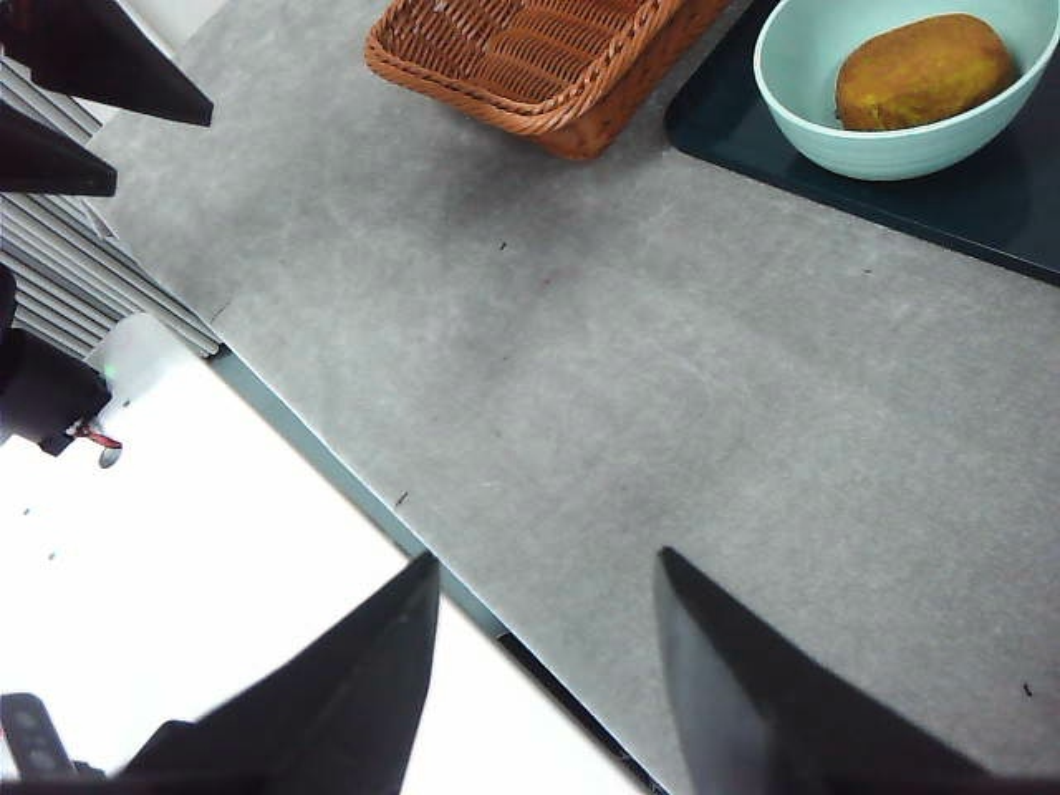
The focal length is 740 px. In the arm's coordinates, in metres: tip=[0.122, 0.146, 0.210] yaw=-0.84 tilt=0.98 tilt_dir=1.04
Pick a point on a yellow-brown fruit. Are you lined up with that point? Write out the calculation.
Yellow-brown fruit: at (925, 70)
Where the gripper would land, going straight down: (762, 728)
Error right in the image ≈ 0.113 m
Error up in the image ≈ 0.246 m
Image right, in the arm's axes = (cos(yaw), sin(yaw)) = (cos(-0.84), sin(-0.84)) = (0.667, -0.745)
Image up, in the arm's axes = (-sin(yaw), cos(yaw)) = (0.745, 0.667)
Move = error right × image right + error up × image up = 0.113 × (0.667, -0.745) + 0.246 × (0.745, 0.667) = (0.259, 0.080) m
Target = tip + move = (0.122, 0.146) + (0.259, 0.080) = (0.381, 0.226) m
Length of the move = √(0.259² + 0.080²) = 0.271 m
Lined up (within 0.02 m)? 0.271 ≥ 0.02, so no
